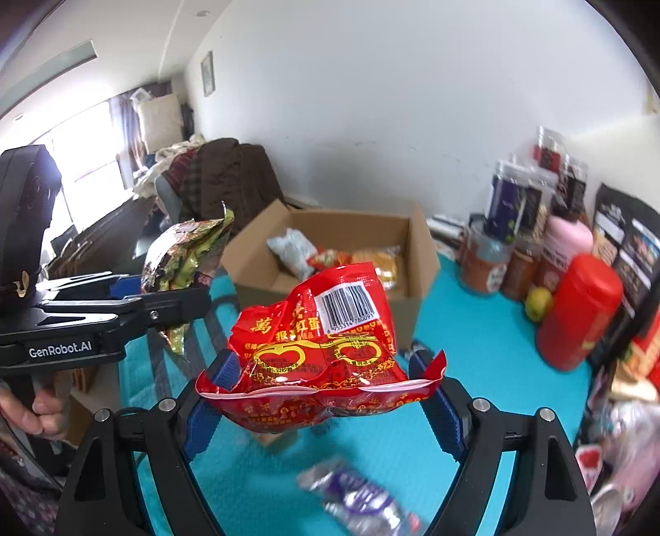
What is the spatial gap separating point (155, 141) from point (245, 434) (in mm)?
3118

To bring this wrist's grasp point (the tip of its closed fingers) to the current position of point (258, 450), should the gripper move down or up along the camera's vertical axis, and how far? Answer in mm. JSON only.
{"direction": "down", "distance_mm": 139}

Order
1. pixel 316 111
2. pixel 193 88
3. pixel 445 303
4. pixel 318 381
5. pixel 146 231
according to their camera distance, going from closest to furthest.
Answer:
1. pixel 318 381
2. pixel 445 303
3. pixel 316 111
4. pixel 146 231
5. pixel 193 88

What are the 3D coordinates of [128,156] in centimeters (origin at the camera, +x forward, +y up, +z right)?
(218.8, 157.5, -248.1)

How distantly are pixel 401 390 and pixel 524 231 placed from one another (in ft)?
1.241

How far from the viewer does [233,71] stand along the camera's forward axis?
42.68 inches

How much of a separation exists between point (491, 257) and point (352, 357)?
0.342 m

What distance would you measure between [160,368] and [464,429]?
1.227 feet

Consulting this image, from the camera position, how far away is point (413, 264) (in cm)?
36.4

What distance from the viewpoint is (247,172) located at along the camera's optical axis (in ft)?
2.840

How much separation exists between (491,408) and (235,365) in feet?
0.332

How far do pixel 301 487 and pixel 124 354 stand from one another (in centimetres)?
20.5

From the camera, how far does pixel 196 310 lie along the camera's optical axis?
5.35 inches

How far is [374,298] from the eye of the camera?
5.09 inches

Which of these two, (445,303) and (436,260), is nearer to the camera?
(436,260)

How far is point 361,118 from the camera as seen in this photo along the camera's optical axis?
2.123 ft

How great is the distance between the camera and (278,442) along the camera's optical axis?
224mm

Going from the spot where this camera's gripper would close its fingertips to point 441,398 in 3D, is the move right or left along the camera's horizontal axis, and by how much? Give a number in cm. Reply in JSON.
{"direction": "right", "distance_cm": 4.0}

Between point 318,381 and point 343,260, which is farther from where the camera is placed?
point 343,260

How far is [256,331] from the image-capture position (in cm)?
12.7

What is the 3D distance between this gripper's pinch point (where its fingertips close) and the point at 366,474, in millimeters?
167

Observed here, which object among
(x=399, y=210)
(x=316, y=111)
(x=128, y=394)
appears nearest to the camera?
(x=128, y=394)

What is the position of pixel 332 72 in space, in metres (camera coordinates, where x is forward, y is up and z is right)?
(0.627, 0.688, 0.021)

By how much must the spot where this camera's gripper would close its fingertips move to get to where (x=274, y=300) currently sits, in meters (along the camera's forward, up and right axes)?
(0.173, 0.013, -0.064)

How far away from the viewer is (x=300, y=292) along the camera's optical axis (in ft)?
0.455

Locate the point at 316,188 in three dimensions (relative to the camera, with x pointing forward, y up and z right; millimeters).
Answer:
(990, 379, -40)

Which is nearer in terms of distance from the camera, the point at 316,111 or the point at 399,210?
the point at 399,210
